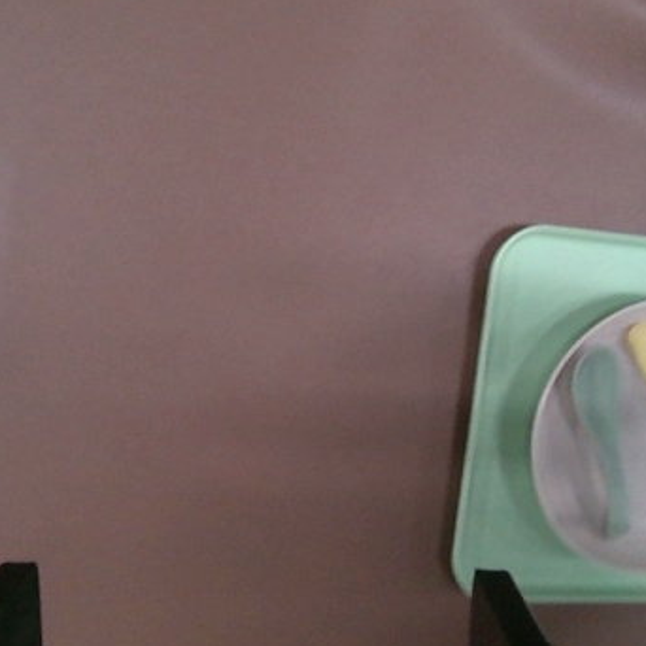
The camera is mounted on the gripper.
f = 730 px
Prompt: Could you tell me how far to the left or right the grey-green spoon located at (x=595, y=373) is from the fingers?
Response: right: 21 centimeters

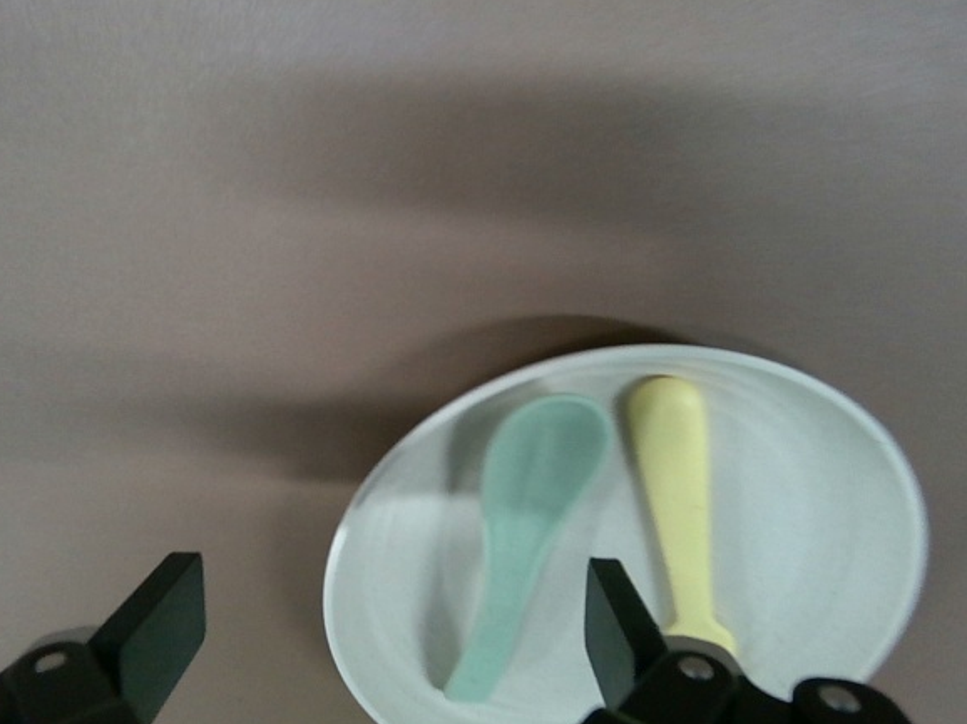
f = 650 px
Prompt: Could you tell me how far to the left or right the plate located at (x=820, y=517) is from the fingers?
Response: right: 15 centimeters

